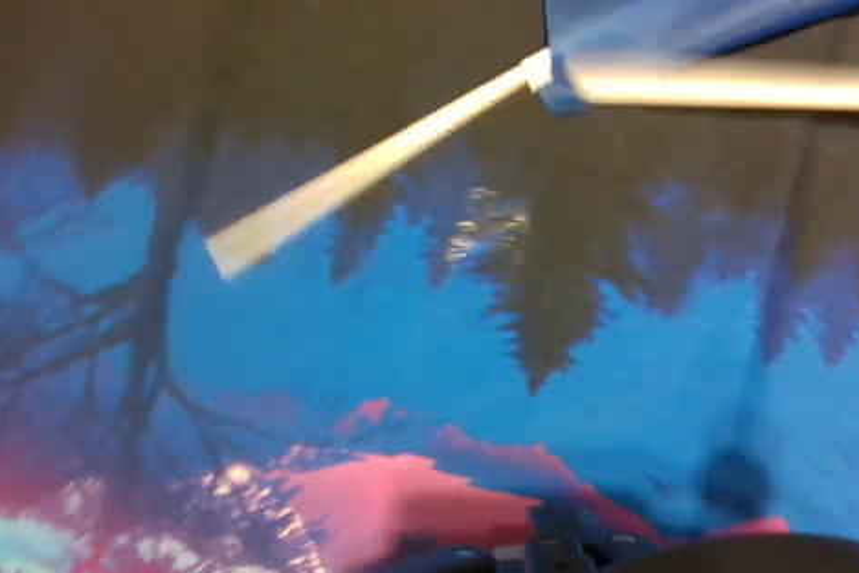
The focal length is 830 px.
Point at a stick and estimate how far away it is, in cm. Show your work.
Position in the image: (369, 166)
Endpoints: (215, 261), (548, 53)
Span in the image = sqrt((548 - 215)^2 + (261 - 53)^2) = 393 px
Actual span: about 15.5 cm
Distance from the camera = focal length * actual span / span in the image = 830 * 15.5 / 393 = 32.7 cm
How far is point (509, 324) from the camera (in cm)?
32.4
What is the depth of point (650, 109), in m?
0.323
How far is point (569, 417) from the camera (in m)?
0.321
